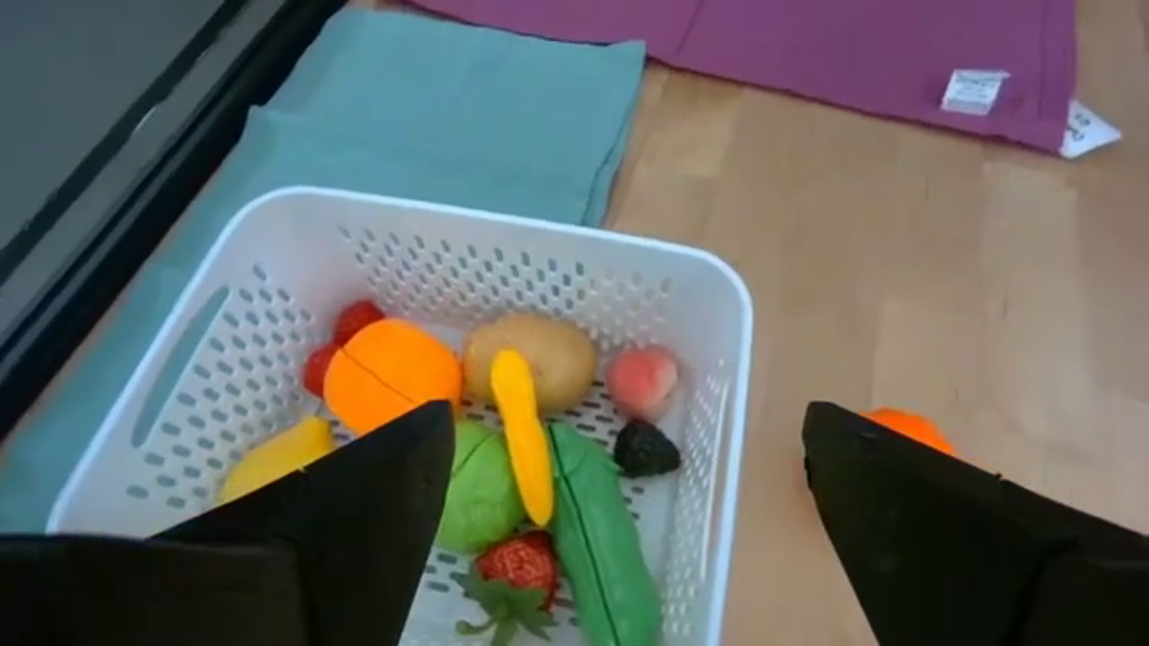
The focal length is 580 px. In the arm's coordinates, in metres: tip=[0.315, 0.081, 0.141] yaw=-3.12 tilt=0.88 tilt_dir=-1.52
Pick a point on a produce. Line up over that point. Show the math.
Produce: at (618, 521)
Going straight down, the gripper lands at: (622, 544)
Gap right in the picture: about -0.001 m
Gap up in the picture: about 0.008 m
Picture right, in the arm's axes = (cos(yaw), sin(yaw)) = (cos(-3.12), sin(-3.12)) = (-1.000, -0.022)
Picture up, in the arm's axes = (-sin(yaw), cos(yaw)) = (0.022, -1.000)
Move = gap right * picture right + gap up * picture up = -0.001 * (-1.000, -0.022) + 0.008 * (0.022, -1.000) = (0.001, -0.008) m
New position = tip + move = (0.315, 0.081) + (0.001, -0.008) = (0.316, 0.073) m
Length of the move = sqrt(0.001^2 + (-0.008)^2) = 0.008 m
Lined up before moving (within 0.02 m)? 0.008 < 0.02, so yes
